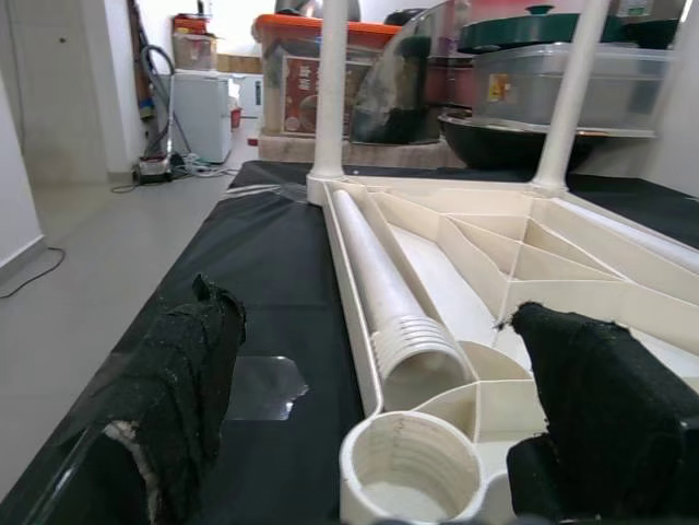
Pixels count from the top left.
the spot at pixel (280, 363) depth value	28 cm
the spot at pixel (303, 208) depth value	59 cm
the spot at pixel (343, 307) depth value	35 cm
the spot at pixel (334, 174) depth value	62 cm
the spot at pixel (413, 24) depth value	112 cm
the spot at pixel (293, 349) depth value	30 cm
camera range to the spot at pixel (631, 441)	7 cm
